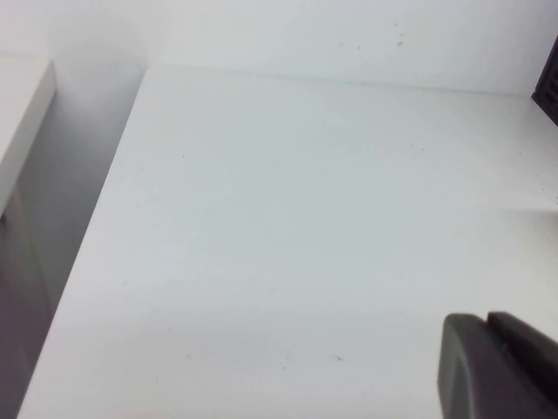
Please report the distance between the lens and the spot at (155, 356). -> 28.3 cm
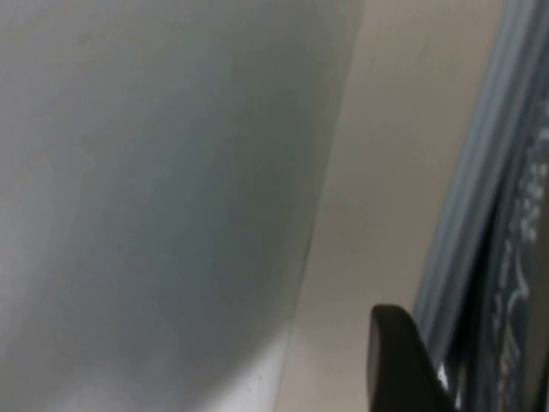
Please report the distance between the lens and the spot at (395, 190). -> 14.9 cm
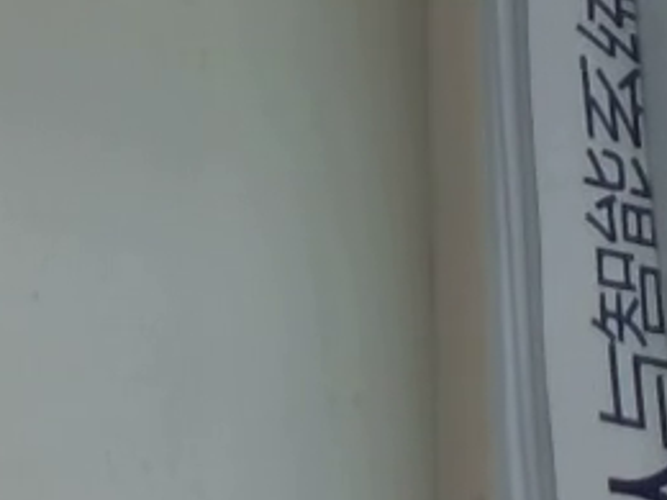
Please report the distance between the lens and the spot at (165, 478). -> 29.9 cm
